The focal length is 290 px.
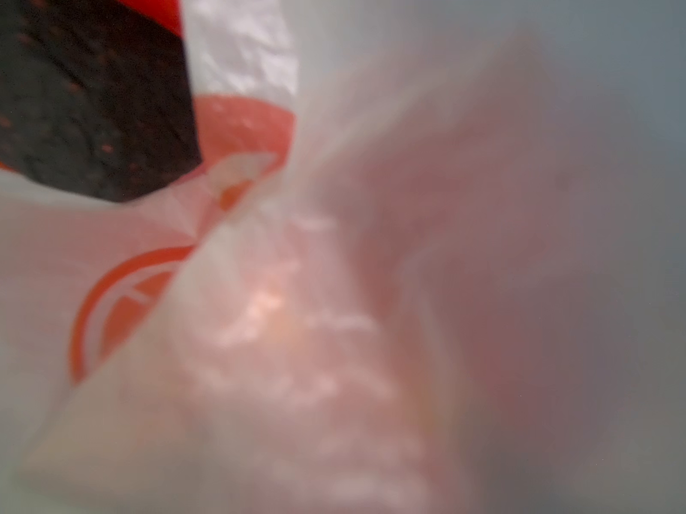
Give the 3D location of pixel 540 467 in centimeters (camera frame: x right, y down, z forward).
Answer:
(6.5, 6.6, 9.6)

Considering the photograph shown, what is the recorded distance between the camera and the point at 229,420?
84 millimetres

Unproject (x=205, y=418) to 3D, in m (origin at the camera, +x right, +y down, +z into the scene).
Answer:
(-0.039, 0.043, 0.083)

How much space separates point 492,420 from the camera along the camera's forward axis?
9.8 centimetres

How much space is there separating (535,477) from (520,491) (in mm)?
48

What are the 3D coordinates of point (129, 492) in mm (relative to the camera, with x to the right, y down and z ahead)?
(-56, 58, 77)

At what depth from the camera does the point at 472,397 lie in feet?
0.321

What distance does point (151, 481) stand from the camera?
0.077 metres

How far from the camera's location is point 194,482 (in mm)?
68

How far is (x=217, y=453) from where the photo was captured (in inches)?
3.21

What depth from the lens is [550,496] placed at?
3.69 inches

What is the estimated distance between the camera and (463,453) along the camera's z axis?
0.089m

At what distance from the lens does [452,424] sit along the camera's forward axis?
9.5cm
